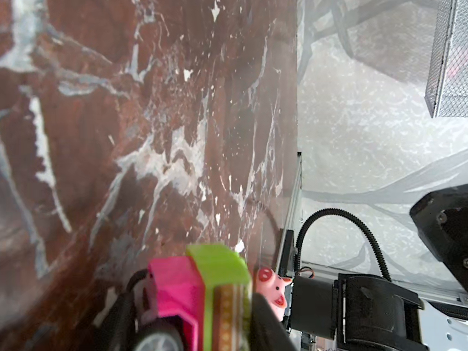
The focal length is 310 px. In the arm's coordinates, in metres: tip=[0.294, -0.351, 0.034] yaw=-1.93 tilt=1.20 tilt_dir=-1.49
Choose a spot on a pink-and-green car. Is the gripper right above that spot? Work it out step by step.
Pink-and-green car: at (195, 322)
Where the gripper would land: (127, 295)
Gap right in the image ~ -0.013 m, after correcting for the viewing angle (in raw pixels, the point is right of the landing spot)
Gap up in the image ~ 0.007 m, after correcting for the viewing angle (in raw pixels, the point is below the landing spot)
Image right, in the arm's axes = (cos(yaw), sin(yaw)) = (cos(-1.93), sin(-1.93)) = (-0.352, -0.936)
Image up, in the arm's axes = (-sin(yaw), cos(yaw)) = (0.936, -0.352)
Move = gap right * image right + gap up * image up = -0.013 * (-0.352, -0.936) + 0.007 * (0.936, -0.352) = (0.011, 0.010) m
Goal = tip + move = (0.294, -0.351) + (0.011, 0.010) = (0.305, -0.341) m
Length of the move = sqrt(0.011**2 + 0.010**2) = 0.015 m
Lined up (within 0.02 m)? 0.015 < 0.02, so yes
